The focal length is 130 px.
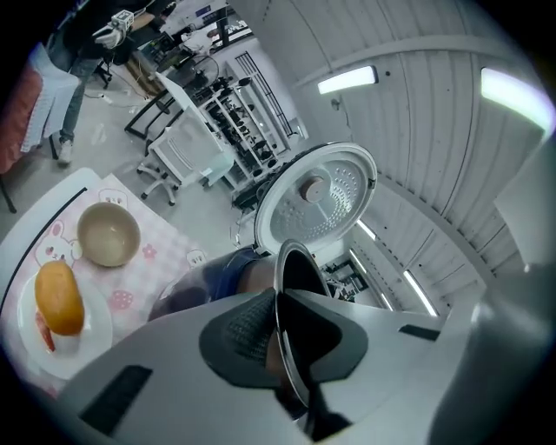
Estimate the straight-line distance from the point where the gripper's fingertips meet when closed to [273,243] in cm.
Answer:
15.2

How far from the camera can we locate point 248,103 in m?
2.281

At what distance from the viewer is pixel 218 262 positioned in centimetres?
15.9

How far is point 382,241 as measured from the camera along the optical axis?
3.082m

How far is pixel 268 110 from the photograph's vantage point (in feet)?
7.792

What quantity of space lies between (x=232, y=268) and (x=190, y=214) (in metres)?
1.695

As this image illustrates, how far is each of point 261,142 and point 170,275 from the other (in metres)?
3.083

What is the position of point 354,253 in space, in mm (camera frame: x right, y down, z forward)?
(2774, 1030, 4307)

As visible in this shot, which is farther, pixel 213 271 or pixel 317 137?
pixel 317 137

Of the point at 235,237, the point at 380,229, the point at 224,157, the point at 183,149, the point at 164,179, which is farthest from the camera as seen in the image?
the point at 380,229

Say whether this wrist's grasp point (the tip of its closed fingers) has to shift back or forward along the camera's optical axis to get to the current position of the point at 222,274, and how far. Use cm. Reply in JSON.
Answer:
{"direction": "forward", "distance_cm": 2.4}

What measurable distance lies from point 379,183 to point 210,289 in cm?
277.6

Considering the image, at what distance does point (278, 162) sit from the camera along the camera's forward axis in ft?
10.024

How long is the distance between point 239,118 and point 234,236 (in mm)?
2676

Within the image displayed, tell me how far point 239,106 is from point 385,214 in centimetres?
409.8

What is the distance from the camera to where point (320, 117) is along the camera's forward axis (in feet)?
8.603

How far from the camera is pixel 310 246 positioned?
0.337 metres

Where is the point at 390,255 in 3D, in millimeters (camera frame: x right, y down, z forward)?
(3033, 833, 2835)

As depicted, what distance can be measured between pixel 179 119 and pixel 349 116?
2.626 meters

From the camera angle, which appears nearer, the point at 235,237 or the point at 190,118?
the point at 190,118

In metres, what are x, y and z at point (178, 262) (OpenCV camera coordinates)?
(-0.253, 0.095, 0.284)

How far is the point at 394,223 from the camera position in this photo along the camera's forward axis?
7.509 ft

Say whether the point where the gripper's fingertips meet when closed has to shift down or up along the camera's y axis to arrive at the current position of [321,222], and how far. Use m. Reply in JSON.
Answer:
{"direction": "up", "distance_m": 0.060}

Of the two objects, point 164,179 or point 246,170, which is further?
point 246,170

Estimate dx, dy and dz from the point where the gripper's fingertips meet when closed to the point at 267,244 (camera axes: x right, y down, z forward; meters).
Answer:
(-0.027, -0.017, 0.132)

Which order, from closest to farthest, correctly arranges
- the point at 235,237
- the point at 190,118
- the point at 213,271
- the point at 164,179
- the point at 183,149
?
the point at 213,271, the point at 190,118, the point at 183,149, the point at 164,179, the point at 235,237

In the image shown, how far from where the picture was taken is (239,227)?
2565 mm
